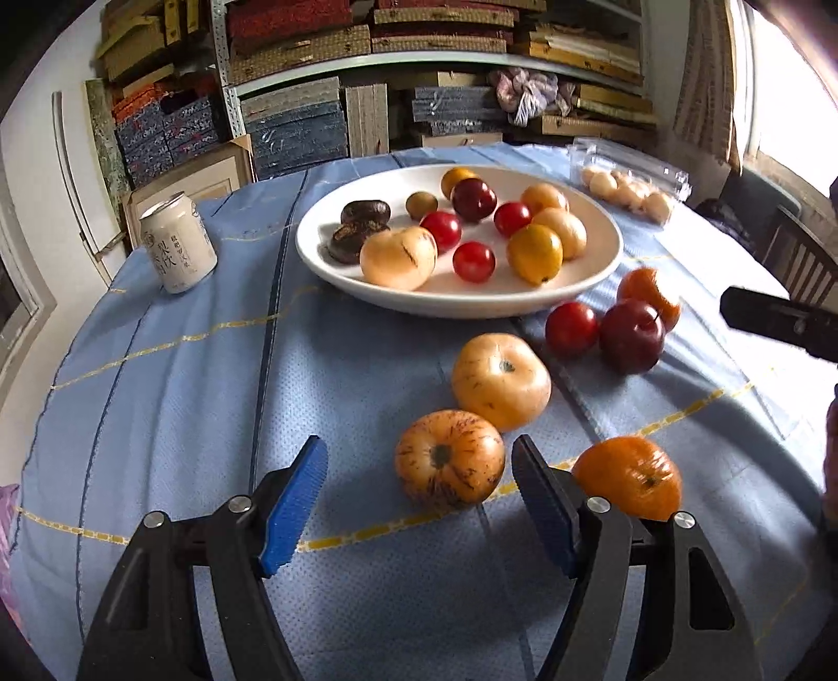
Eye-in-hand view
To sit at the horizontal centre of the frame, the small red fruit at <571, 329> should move left.
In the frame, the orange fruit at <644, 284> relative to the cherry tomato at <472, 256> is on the right.
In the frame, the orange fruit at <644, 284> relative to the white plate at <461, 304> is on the right.
